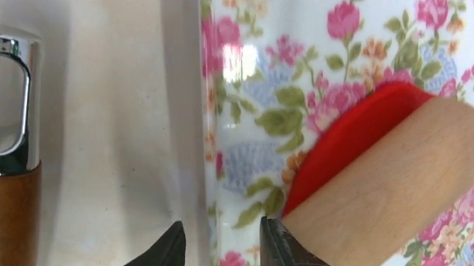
**How far across, left or right, is the tray at (208, 127) from the jaws in millimetres? Leave out the unit. Positive means right.**
-8

**Quick sanity check: is the roller at (393, 185) closer than 50 mm to the end effector tips? (Y/N)**
N

**After going 53 mm forward, am I still short of the tray at (208, 127)? (Y/N)**
N

